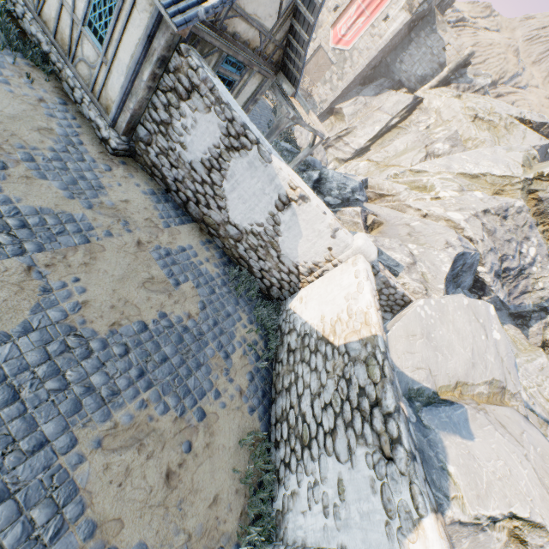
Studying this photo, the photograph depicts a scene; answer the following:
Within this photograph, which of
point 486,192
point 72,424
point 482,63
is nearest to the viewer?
point 72,424

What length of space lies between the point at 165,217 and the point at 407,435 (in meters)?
6.84

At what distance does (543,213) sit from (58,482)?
28.4m

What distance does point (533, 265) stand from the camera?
1528 centimetres

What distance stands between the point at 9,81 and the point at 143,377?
23.0ft

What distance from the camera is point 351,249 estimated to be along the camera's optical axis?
263 inches

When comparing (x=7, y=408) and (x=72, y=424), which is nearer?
(x=7, y=408)

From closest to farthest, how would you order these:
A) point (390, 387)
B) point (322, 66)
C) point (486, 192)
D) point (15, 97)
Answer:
point (390, 387), point (15, 97), point (486, 192), point (322, 66)

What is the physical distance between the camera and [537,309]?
54.6ft

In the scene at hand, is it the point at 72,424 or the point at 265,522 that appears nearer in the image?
the point at 72,424

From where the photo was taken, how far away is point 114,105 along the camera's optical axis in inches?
255

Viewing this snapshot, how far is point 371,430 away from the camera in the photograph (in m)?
4.41

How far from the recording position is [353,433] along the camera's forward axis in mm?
4609

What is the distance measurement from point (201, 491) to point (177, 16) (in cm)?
805

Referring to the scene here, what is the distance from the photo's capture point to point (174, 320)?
227 inches

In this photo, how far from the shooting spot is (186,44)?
579 centimetres

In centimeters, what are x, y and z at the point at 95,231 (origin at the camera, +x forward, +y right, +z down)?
(556, -362, -88)

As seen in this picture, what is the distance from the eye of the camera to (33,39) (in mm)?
6922

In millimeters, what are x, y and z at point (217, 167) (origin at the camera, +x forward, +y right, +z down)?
(6742, -1401, -2623)

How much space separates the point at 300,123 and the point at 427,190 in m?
10.1

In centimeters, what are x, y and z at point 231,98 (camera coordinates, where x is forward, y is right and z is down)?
(611, -96, -392)

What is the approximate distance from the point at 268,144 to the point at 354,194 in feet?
33.8

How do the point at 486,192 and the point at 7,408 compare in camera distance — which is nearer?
the point at 7,408
